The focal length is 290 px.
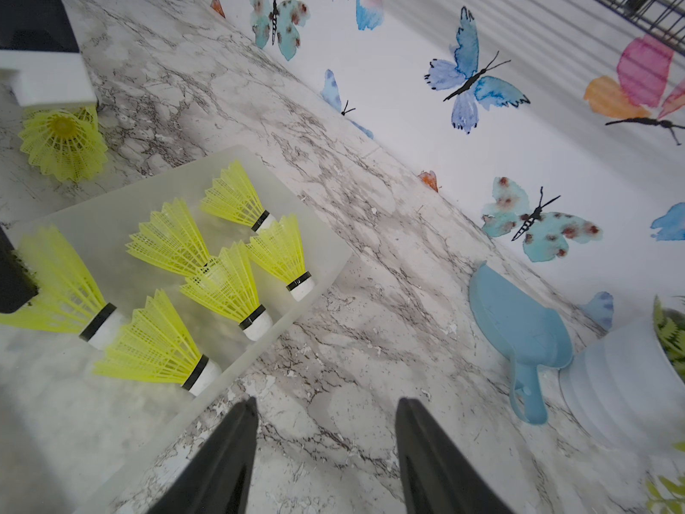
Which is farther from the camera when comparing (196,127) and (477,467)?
(196,127)

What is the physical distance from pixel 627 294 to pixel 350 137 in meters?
0.456

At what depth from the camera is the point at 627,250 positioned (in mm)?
412

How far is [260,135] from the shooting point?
0.408 metres

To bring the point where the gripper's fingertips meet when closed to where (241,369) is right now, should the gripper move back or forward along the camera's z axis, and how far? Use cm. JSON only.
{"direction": "forward", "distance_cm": 13.5}

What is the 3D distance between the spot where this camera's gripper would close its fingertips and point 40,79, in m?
0.166

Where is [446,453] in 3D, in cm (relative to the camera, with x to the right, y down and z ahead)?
(2.5, 4.4, 7.2)

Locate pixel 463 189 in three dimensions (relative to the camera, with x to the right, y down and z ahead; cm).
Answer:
(19.4, -10.2, 48.5)

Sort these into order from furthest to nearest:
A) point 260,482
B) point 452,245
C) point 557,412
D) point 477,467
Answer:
1. point 452,245
2. point 557,412
3. point 477,467
4. point 260,482

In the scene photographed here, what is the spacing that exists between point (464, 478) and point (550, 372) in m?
0.399

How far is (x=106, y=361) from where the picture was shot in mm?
167

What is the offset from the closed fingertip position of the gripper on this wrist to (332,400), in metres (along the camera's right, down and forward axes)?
(-0.002, 0.069, 0.162)

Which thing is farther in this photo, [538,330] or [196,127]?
[538,330]

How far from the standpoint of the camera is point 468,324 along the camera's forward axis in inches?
14.58

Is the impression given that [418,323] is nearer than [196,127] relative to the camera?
Yes

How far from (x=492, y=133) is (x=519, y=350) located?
0.904 feet

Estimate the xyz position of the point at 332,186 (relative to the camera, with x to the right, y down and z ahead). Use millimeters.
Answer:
(-17, -95, 411)

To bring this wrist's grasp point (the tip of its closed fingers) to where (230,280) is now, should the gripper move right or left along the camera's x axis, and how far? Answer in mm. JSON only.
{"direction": "left", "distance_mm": 82}

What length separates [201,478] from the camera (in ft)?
0.200

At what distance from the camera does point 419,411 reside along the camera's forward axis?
8.8 centimetres

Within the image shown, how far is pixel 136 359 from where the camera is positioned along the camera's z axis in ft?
0.555

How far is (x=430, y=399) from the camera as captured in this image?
0.970 ft

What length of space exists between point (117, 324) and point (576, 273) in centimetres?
56.5

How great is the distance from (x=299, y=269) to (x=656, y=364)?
33.6cm

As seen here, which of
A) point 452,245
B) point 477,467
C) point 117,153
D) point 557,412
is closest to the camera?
point 477,467

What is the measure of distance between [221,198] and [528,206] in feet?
1.405

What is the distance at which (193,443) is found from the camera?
0.201 m
